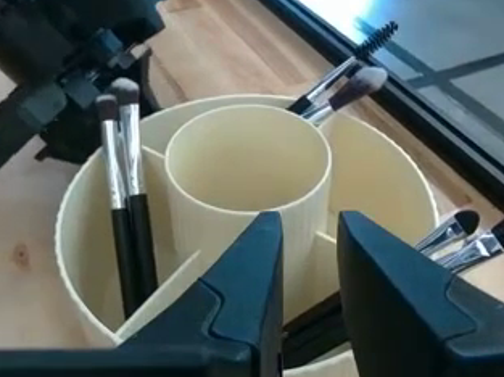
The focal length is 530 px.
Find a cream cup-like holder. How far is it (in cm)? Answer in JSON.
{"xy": [366, 178], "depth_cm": 24.5}
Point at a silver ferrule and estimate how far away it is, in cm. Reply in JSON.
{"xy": [116, 187], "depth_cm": 22.6}
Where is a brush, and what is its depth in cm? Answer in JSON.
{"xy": [123, 87], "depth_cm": 23.8}
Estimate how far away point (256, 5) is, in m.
0.56
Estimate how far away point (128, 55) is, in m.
0.33
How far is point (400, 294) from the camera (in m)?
0.07
